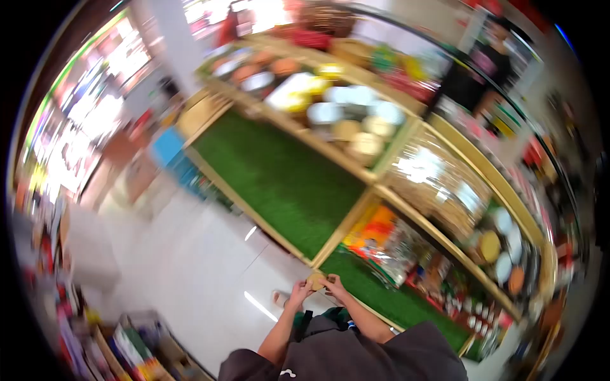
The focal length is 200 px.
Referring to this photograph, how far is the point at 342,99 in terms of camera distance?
0.533 metres

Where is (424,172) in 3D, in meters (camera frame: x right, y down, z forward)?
(0.338, -0.082, 0.514)

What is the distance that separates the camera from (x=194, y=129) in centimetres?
123.6

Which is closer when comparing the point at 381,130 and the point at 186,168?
the point at 381,130

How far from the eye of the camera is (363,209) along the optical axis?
0.924m

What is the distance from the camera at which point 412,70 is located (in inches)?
19.95

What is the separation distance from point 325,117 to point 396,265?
0.708 m

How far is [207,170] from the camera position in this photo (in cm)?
116.6

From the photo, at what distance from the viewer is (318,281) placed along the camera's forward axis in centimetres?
70.6

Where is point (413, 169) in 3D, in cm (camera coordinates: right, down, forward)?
(30.7, -9.0, 52.7)

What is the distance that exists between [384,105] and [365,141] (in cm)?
18.5

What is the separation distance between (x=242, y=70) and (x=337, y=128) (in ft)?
1.615

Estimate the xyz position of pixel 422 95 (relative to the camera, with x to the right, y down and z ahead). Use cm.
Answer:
(43.8, -41.3, 60.0)

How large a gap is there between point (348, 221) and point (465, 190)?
1.840 feet

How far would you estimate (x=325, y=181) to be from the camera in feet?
3.350

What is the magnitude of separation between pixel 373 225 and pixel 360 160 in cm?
42.8

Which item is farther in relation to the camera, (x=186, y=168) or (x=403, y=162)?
(x=186, y=168)

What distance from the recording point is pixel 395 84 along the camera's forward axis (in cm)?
61.8

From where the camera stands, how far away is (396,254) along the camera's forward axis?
31.97 inches

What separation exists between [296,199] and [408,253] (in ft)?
2.012
